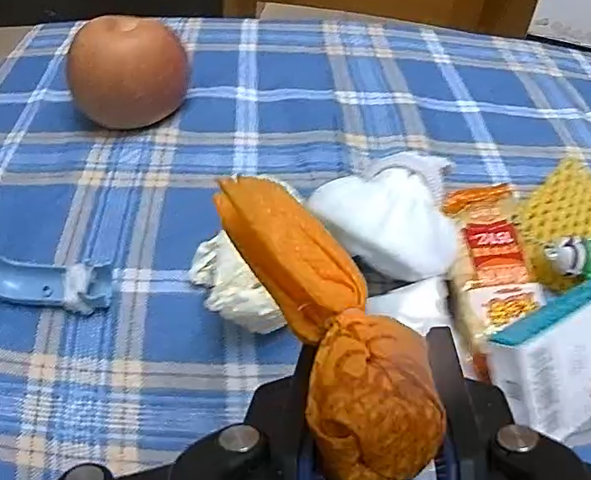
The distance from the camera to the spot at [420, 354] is 96 mm.
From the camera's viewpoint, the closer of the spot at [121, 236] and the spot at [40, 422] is the spot at [40, 422].
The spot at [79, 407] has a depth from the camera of 186 mm.
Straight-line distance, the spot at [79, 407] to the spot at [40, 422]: 19 mm.
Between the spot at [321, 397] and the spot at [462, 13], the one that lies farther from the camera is the spot at [462, 13].
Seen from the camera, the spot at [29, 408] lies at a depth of 182 mm.
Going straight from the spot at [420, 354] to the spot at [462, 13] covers 1852 mm.
